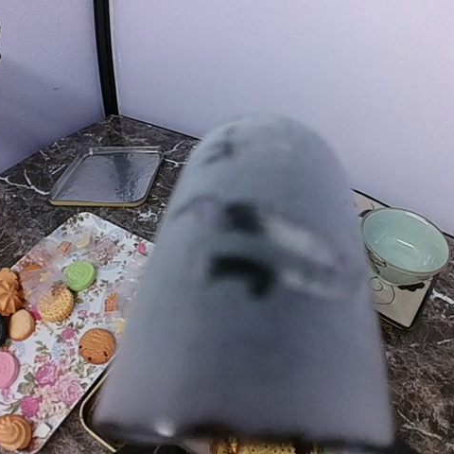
> Left or right of the gripper: the green cookie at column 79, row 273?
left
> how far do the fingers have to go forward to get to the pink cookie at column 2, row 369
(in meters)
0.092 m
> What lateral and vertical jog brings the TCP onto the line toward the floral tray at column 54, row 378? (in meters)
left: 0.218 m, then down: 0.164 m
> Determine whether the pink cookie at column 2, row 369 is positioned to the right of the gripper in the frame. (Y/N)
N
> Check the wrist cam and decide if the hand goes up or down to aim at the pink cookie at column 2, row 369.
down
> Looking down the gripper's axis, how far ahead of the tips is the green cookie at column 79, row 273? (in meters)
0.234 m
